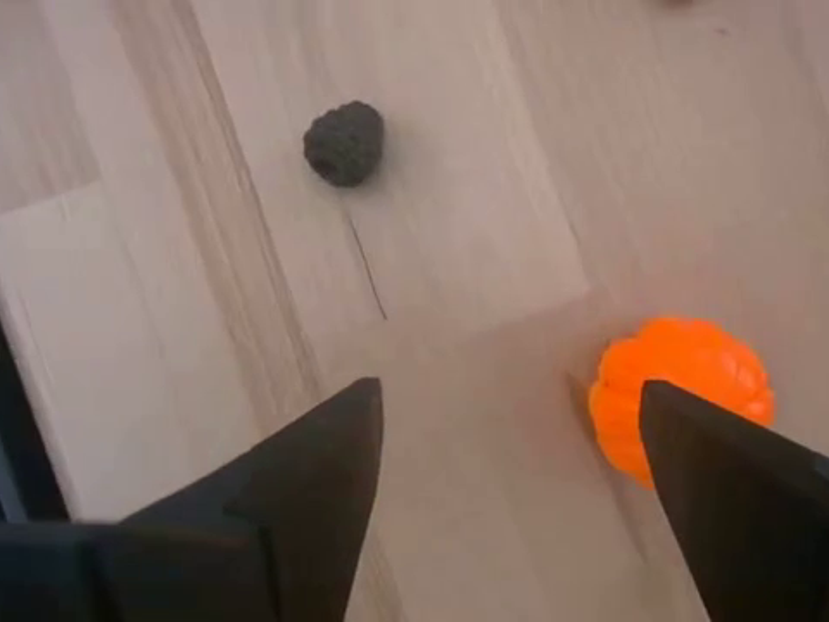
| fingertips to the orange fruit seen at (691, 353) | 0.070 m. |
